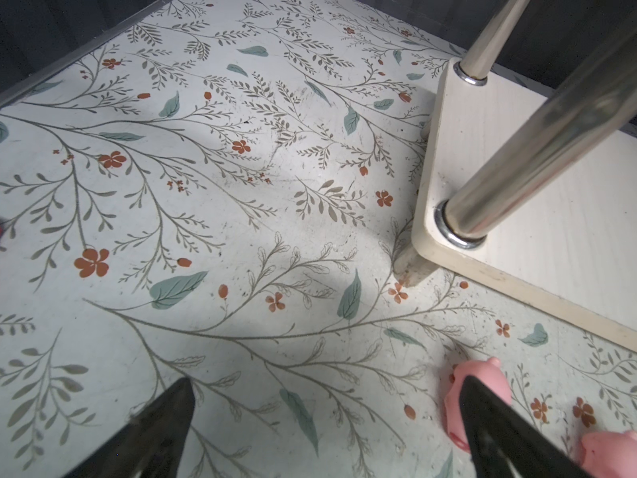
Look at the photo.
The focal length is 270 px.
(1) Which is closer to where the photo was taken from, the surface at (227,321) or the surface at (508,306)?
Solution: the surface at (227,321)
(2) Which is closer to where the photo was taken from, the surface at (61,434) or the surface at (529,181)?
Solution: the surface at (529,181)
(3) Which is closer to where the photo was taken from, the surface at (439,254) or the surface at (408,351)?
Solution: the surface at (439,254)
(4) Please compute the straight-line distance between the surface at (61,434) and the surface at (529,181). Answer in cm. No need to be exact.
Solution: approximately 23 centimetres
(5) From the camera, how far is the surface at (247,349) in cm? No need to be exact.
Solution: approximately 16 centimetres
